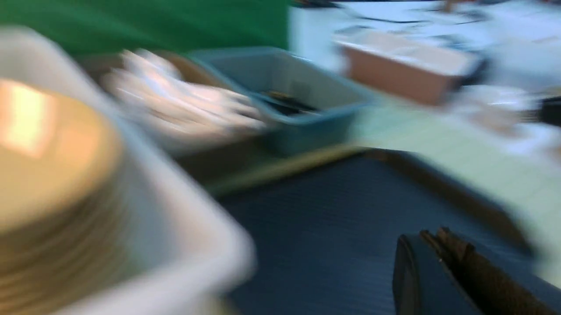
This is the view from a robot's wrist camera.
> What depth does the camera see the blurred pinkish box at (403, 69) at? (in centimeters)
Roughly 94.2 cm.
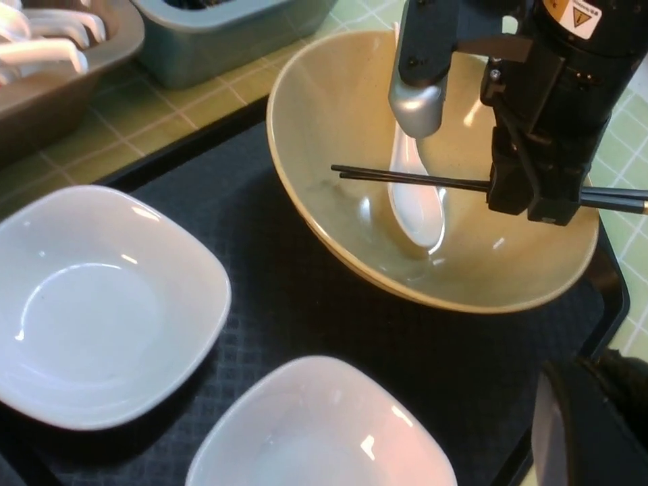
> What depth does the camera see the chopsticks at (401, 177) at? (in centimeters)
Roughly 41.7 cm.
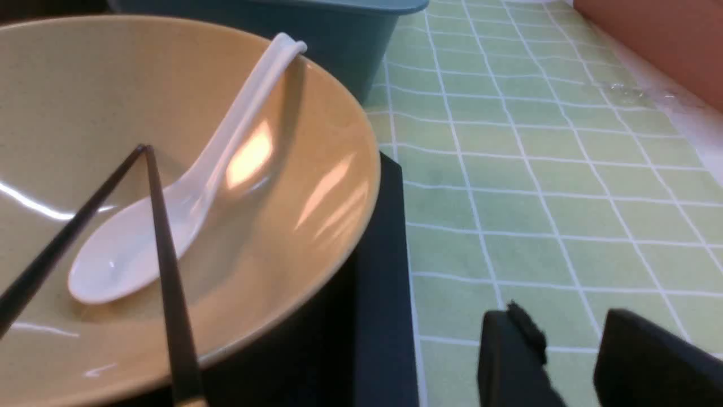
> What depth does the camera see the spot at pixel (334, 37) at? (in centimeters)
Roughly 33.1 cm.
